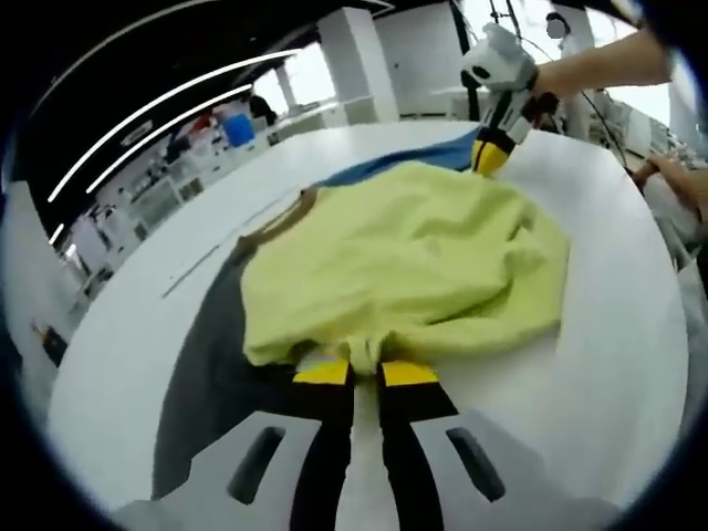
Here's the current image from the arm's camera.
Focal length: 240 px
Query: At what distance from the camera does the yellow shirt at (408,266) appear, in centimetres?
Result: 15.7 cm
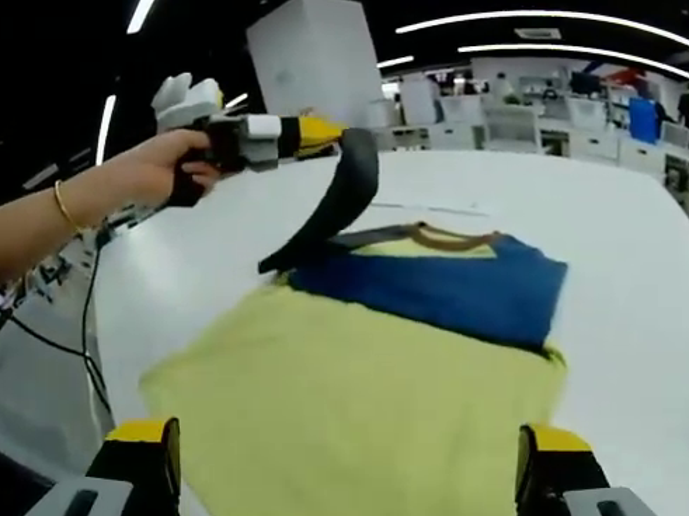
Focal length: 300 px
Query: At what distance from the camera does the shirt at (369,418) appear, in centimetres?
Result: 18.7 cm
